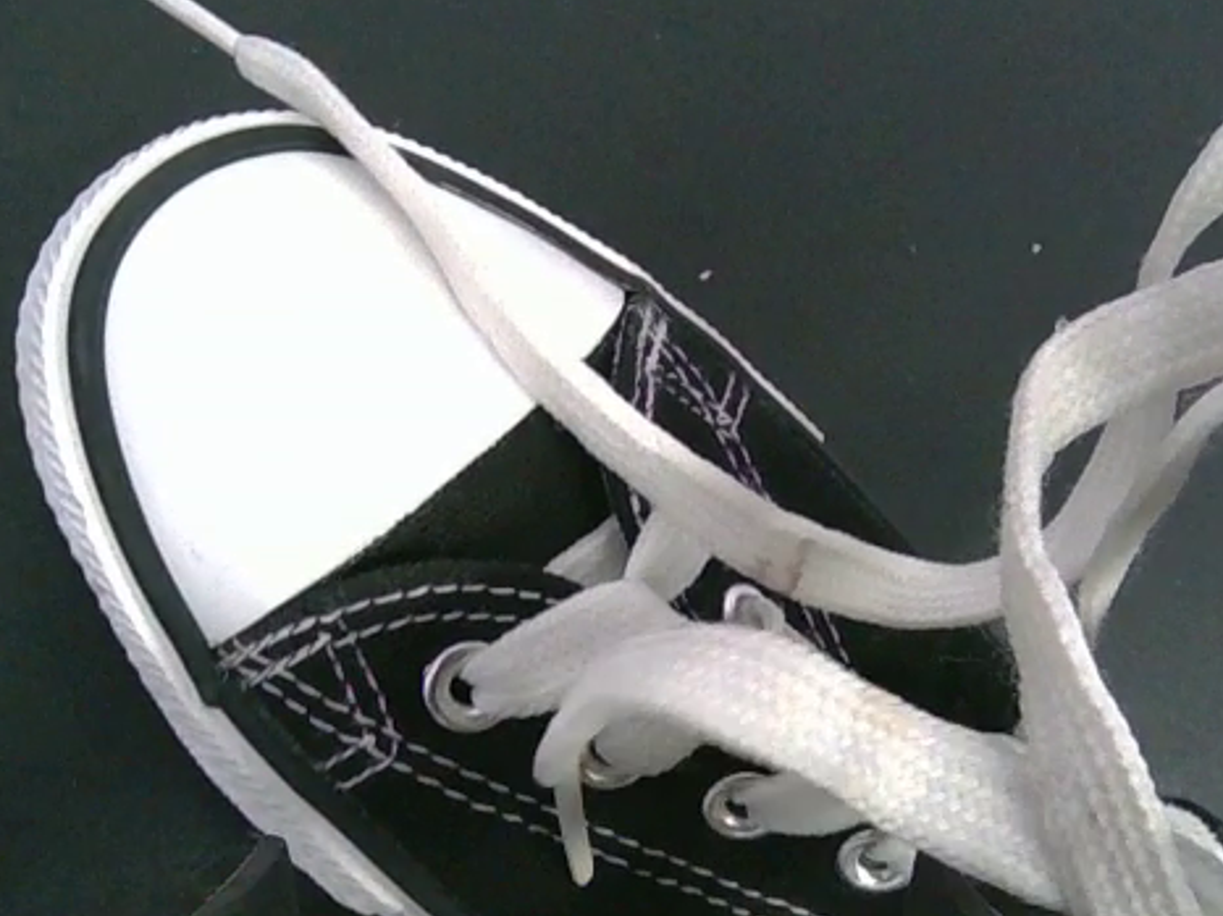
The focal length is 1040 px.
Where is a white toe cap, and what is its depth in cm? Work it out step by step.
Position in the image: (305, 366)
Endpoints: (157, 211), (379, 536)
Span in pixels = √((379 - 157)² + (536 - 211)²) = 394 px
Real span ≈ 4.3 cm
Distance = focal length · real span / span in pixels = 1040 · 4.3 / 394 = 11.4 cm
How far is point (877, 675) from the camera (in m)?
0.14
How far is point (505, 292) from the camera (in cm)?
12.3
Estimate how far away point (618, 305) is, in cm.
13.4
